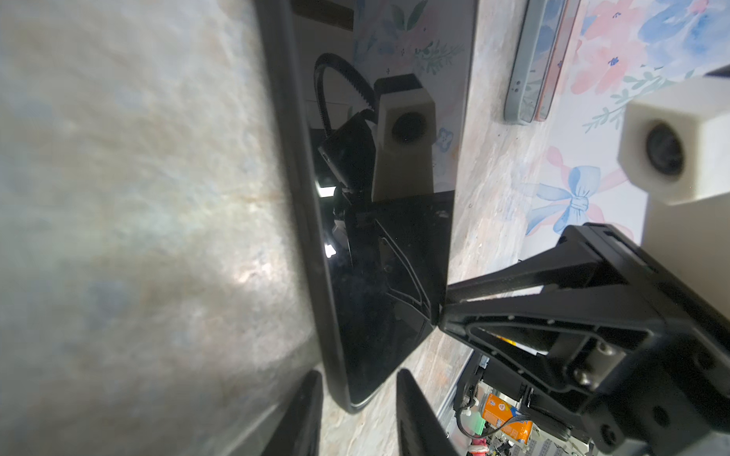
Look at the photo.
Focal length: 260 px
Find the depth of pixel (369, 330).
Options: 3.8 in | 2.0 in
3.8 in
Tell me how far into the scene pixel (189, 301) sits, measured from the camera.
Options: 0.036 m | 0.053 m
0.053 m
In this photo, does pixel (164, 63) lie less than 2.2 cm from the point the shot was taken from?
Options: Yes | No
No
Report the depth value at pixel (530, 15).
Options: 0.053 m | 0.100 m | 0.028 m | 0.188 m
0.188 m
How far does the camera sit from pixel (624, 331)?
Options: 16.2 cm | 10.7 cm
10.7 cm
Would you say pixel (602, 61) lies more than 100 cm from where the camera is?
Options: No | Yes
No
